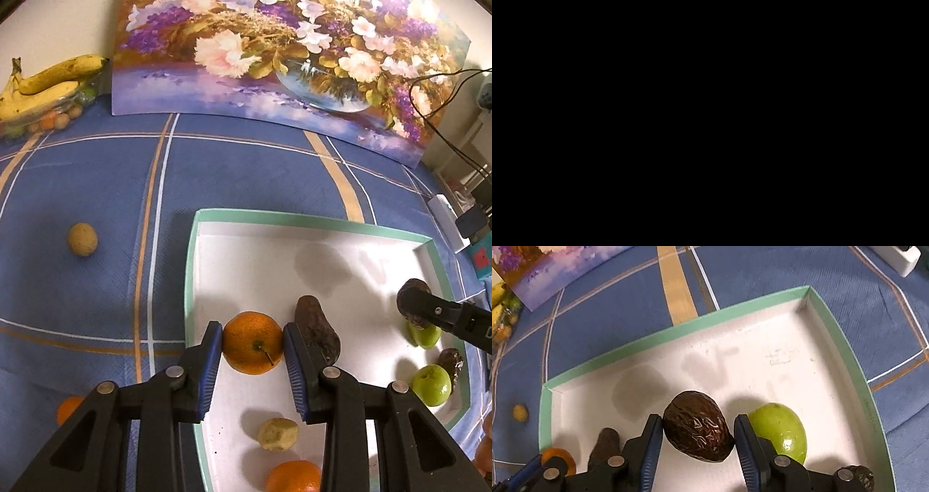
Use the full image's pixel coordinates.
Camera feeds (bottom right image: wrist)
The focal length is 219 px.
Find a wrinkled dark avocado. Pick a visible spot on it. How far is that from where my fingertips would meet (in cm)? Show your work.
Where the fingertips would meet: at (697, 424), depth ≈ 12.9 cm
Wrinkled dark avocado: at (697, 431), depth ≈ 10.7 cm
Forward = object depth - fingertip depth = 10.7 - 12.9 = -2.2 cm
Right of the fingertips ≈ 0.0 cm
Down from the fingertips ≈ -0.2 cm
Total distance = √(forward² + right² + down²) = √((-2.2)² + 0.0² + (-0.2)²) = 2.2 cm
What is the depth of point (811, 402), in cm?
14.8
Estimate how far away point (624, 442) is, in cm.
18.0
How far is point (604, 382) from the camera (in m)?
0.21
